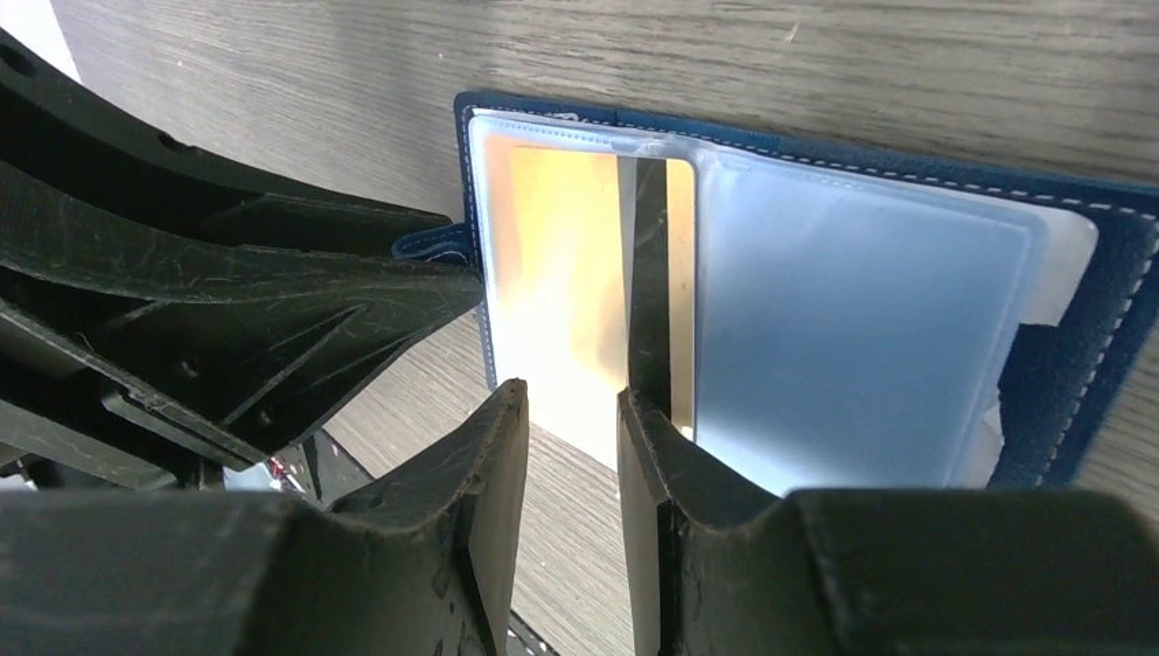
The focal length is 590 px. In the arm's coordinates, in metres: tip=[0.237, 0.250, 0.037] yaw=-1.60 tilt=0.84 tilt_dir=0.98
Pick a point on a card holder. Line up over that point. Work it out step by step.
Card holder: at (1068, 361)
Where the gripper would land: (618, 369)
Error right in the picture ≈ 0.089 m
Error up in the picture ≈ 0.037 m
Picture right, in the arm's axes = (cos(yaw), sin(yaw)) = (cos(-1.60), sin(-1.60)) = (-0.029, -1.000)
Picture up, in the arm's axes = (-sin(yaw), cos(yaw)) = (1.000, -0.029)
Move = error right × picture right + error up × picture up = 0.089 × (-0.029, -1.000) + 0.037 × (1.000, -0.029) = (0.034, -0.090) m
Target = tip + move = (0.237, 0.250) + (0.034, -0.090) = (0.271, 0.160) m
Length of the move = √(0.034² + (-0.090)²) = 0.096 m
Lined up already (within 0.02 m)? 0.096 ≥ 0.02, so no
